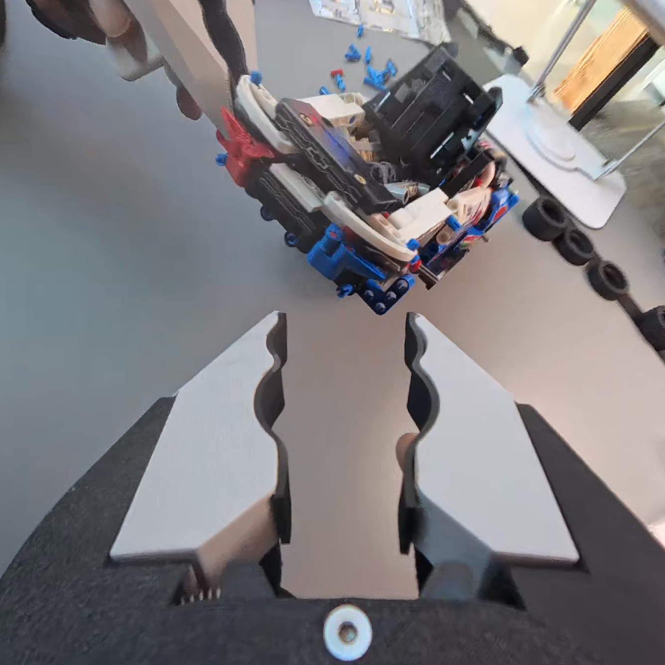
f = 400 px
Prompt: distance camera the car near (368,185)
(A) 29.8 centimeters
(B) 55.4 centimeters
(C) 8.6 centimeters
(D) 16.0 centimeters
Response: D

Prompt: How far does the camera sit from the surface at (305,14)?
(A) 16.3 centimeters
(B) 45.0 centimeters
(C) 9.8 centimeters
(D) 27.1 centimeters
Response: B

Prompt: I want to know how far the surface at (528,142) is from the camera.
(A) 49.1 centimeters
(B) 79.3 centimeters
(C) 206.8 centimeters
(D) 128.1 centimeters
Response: A

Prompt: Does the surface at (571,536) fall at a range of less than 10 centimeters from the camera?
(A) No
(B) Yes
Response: B

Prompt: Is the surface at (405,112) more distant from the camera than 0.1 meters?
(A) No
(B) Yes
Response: B

